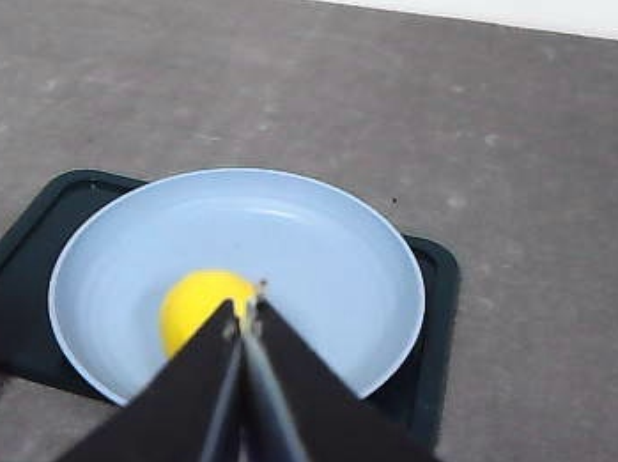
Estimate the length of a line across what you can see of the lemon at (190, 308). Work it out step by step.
Real size ≈ 4.7 cm
Edge pixels: (158, 328), (242, 278)
Size in pixels = √((242 - 158)² + (328 - 278)²) = 98 px
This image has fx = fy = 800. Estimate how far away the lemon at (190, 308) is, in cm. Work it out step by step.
Distance = focal length × real size / size in pixels = 800 × 4.7 / 98 = 38.4 cm
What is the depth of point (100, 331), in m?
0.424
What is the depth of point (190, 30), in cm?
73.4
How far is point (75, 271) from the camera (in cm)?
44.2
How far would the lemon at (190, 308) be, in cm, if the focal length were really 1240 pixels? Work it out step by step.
Distance = focal length × real size / size in pixels = 1240 × 4.7 / 98 = 59.5 cm
